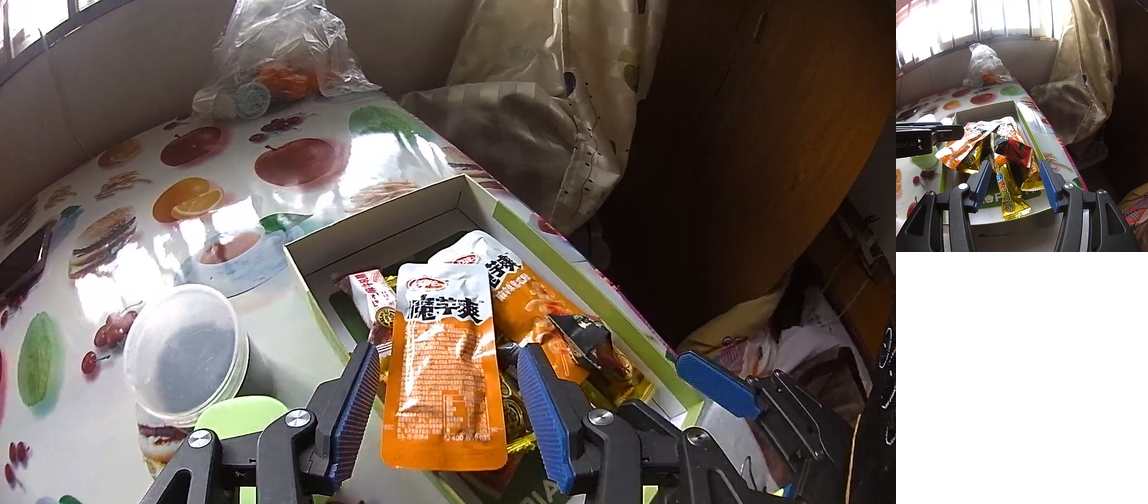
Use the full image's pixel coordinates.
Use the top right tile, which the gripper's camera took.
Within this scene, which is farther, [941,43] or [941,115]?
[941,43]

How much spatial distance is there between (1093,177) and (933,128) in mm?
832

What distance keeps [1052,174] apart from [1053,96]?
51.4cm

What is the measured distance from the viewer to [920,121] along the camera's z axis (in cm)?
19.6

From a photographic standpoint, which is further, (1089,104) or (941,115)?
(1089,104)

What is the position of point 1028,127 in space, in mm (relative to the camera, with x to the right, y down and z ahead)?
(11, 3, 203)

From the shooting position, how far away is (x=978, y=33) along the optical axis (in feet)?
1.481

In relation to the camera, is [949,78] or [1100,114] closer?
[1100,114]

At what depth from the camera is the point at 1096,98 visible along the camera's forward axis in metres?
0.432

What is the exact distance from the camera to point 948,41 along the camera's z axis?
0.448 meters

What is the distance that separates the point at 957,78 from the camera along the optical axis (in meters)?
0.541

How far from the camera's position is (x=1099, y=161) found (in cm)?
56.4

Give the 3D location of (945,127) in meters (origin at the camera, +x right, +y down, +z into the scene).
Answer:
(-0.085, 0.001, 0.114)

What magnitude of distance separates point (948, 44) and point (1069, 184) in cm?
75.4

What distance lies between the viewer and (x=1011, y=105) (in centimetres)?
28.9

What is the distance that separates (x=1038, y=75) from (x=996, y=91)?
343 millimetres

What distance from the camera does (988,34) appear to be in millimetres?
502
